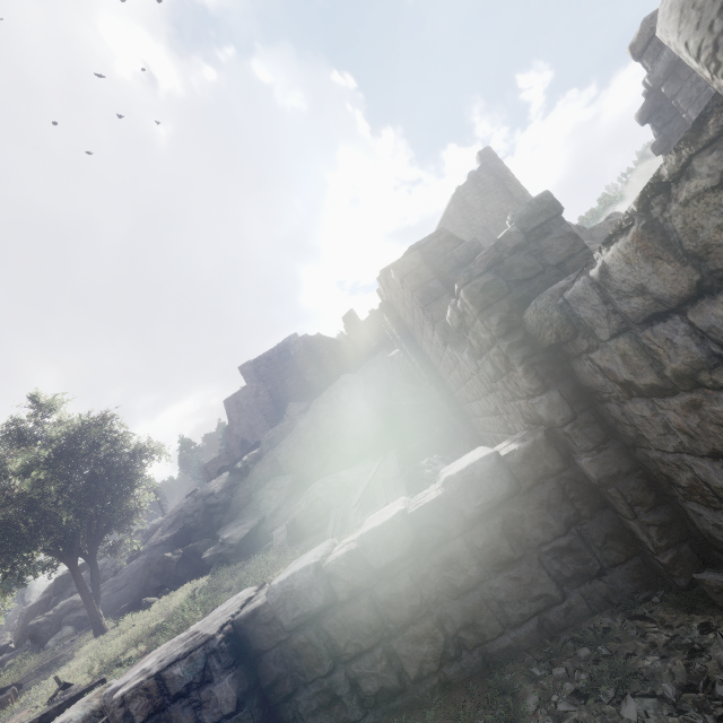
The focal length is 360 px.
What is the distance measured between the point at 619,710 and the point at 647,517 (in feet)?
4.76

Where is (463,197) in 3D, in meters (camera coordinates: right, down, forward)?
(9.57, -15.39, 33.84)

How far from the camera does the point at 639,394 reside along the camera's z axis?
2.63 meters

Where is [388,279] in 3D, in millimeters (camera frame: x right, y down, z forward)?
(792, -2444, 10789)

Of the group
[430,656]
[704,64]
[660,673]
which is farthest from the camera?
[430,656]

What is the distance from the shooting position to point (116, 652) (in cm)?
1220

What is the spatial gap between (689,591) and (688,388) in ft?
7.22

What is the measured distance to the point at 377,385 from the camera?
25.2 metres

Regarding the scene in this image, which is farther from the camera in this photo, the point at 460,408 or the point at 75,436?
the point at 75,436

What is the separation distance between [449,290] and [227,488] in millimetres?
26568

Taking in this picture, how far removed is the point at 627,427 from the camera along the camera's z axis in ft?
10.1

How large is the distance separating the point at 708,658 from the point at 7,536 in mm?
23184

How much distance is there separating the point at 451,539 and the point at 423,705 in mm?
1512

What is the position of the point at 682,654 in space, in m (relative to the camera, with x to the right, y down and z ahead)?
(2.37, 2.16, 2.67)

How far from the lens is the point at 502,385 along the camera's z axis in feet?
15.1

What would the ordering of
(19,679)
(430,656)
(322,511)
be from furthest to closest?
1. (19,679)
2. (322,511)
3. (430,656)

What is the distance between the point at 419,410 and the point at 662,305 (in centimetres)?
1940

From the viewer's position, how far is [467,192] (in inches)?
1335

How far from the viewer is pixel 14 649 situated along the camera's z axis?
3666cm

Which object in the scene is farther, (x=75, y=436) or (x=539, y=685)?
(x=75, y=436)

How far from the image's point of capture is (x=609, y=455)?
3330 millimetres

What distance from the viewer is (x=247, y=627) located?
154 inches

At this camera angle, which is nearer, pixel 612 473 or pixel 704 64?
pixel 704 64
